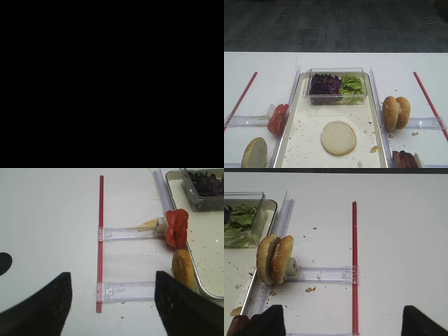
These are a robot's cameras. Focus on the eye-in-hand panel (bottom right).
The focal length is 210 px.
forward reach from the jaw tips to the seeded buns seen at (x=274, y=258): 223 mm
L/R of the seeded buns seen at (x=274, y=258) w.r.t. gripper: Left
